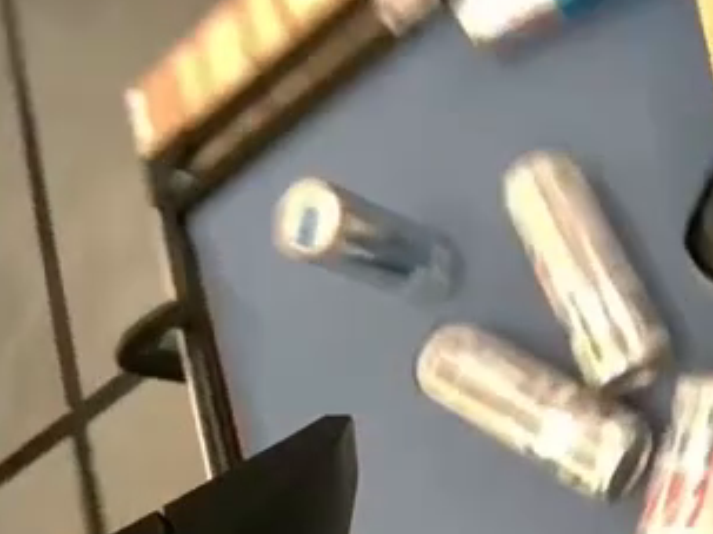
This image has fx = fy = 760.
depth of the spot at column 648, row 375
I need it in centimeters. Digits only.
43.4
Distance of the spot at column 88, row 151 from the lens? I need it in centimeters. Digits only.
252.5
Can you tell how far the spot at column 711, row 208 is from the camera? I need it in centimeters. Digits only.
25.7
If I drew a straight line from the spot at column 64, row 15 to the spot at column 88, row 151, how long would it be? I need it in centimeters. Digits only.
60.2
The spot at column 612, row 38 is how far from the camera? I need it in centimeters. Digits only.
53.0
Are the camera and the spot at column 704, row 212 separated by more than 40 cm? (yes/no)
no
How far from the camera would you say the spot at column 64, row 15 is? I need it in centimeters. Digits only.
283.0
Say how far the spot at column 612, row 38 is from the spot at column 704, row 212. I need it in centimeters. Digits only.
31.3
